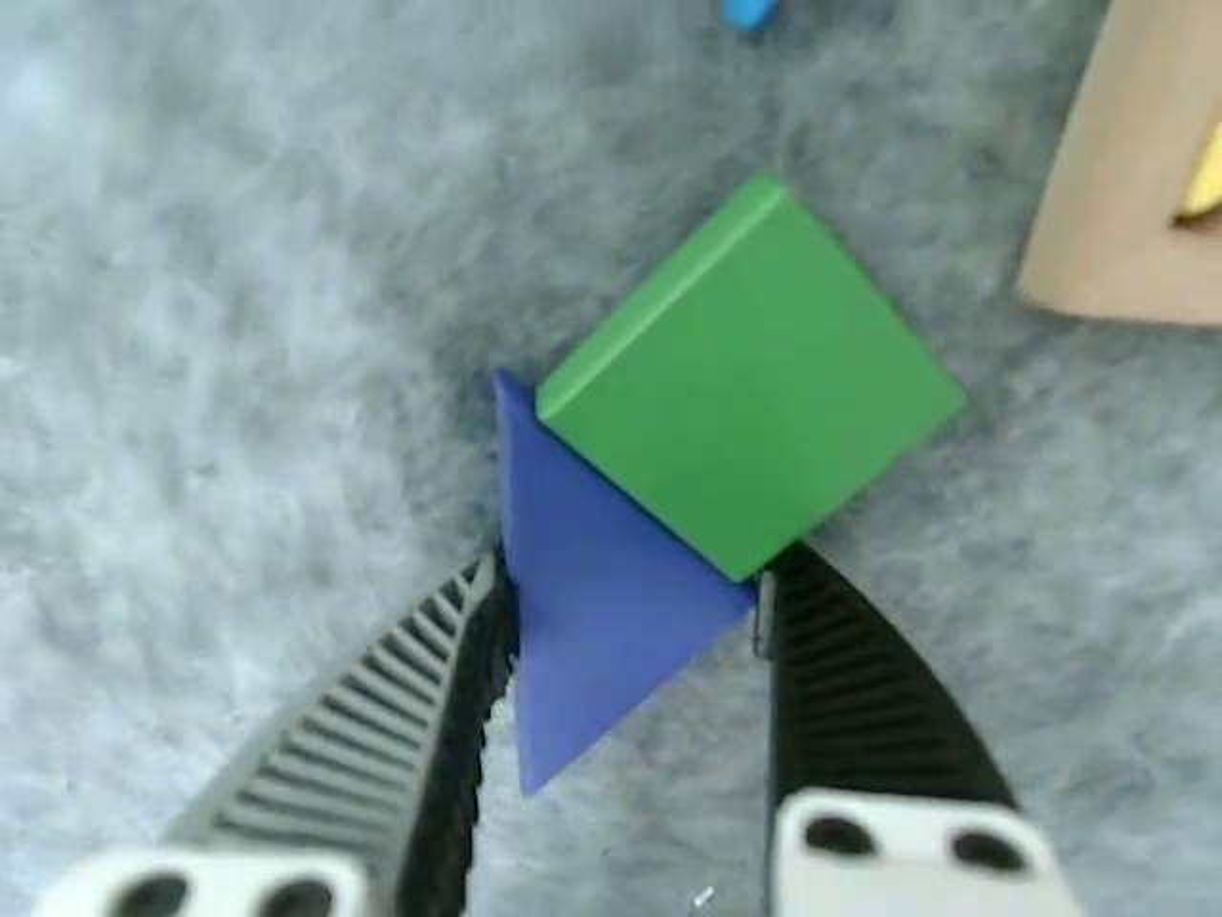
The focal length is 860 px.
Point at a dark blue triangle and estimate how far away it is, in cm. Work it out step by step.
Location: (594, 595)
Edge pixels: (512, 582), (714, 568)
Apparent size = √((714 - 512)² + (582 - 568)²) = 202 px
Actual size ≈ 2.6 cm
Distance = focal length × actual size / apparent size = 860 × 2.6 / 202 = 11.1 cm
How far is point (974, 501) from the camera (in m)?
0.110
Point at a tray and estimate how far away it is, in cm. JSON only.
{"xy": [1127, 190], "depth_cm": 8.5}
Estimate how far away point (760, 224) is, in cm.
8.4
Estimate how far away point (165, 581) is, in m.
0.117
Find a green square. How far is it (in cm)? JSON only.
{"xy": [749, 402], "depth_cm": 9.5}
